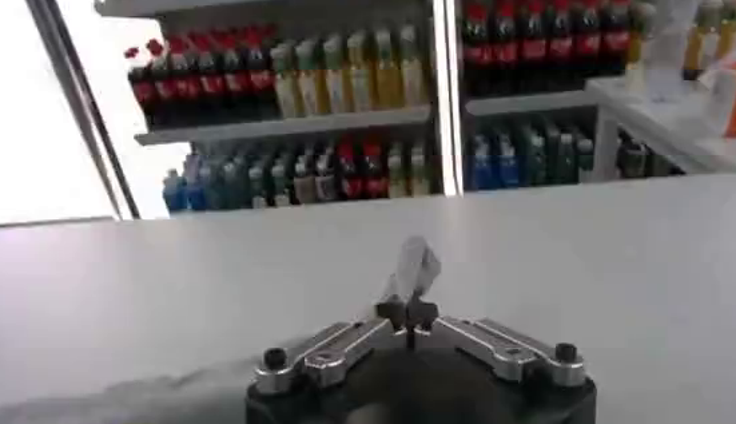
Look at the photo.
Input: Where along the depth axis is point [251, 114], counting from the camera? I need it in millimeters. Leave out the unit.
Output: 1316
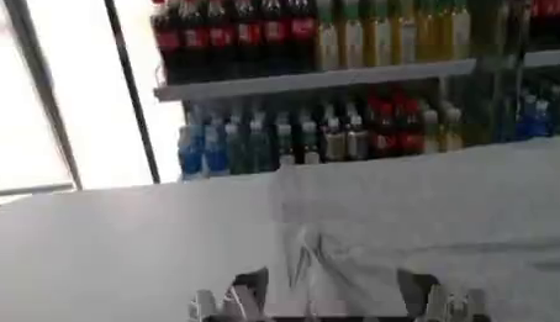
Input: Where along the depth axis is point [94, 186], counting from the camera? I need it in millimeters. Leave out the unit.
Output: 2035
